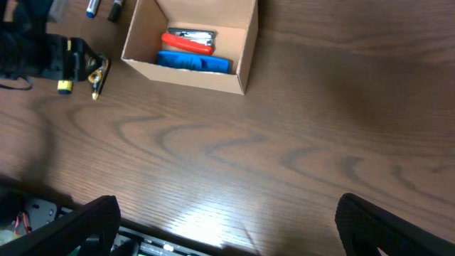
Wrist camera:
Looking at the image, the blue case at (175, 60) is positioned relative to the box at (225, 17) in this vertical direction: down.
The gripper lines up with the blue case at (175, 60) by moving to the left.
